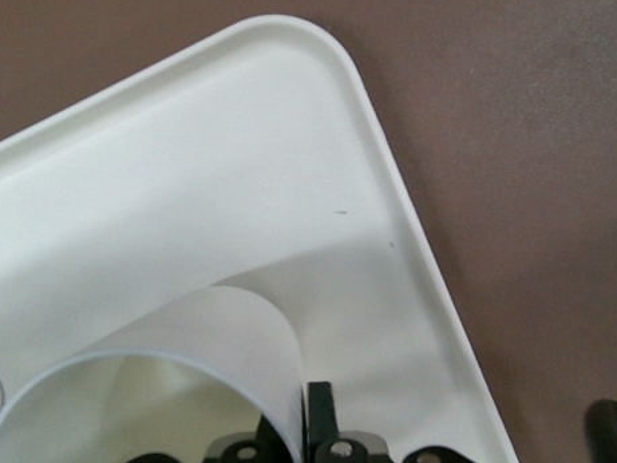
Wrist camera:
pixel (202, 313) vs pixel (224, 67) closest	Pixel (202, 313)
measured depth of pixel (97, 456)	16.1 cm
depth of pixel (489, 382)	18.9 cm
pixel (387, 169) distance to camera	18.0 cm
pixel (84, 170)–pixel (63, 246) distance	3.3 cm
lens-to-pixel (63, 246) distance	21.6 cm
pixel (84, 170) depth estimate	21.1 cm
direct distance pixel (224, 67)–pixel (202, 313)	9.5 cm
